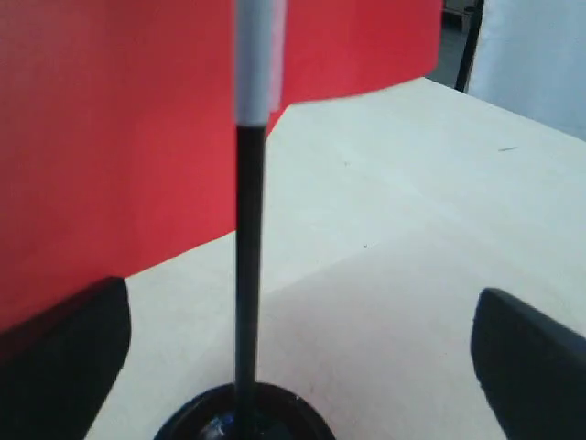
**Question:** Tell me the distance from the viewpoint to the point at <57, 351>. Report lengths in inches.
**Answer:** About 3.0 inches from the camera.

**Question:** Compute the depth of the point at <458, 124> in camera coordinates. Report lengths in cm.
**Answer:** Looks like 40.4 centimetres.

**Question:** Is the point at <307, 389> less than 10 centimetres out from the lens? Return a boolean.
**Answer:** false

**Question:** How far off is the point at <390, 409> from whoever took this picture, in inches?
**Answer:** About 6.9 inches from the camera.

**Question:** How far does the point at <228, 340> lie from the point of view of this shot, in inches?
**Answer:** Estimated at 7.8 inches.

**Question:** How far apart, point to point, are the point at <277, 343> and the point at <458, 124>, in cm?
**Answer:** Roughly 28.8 centimetres in a straight line.

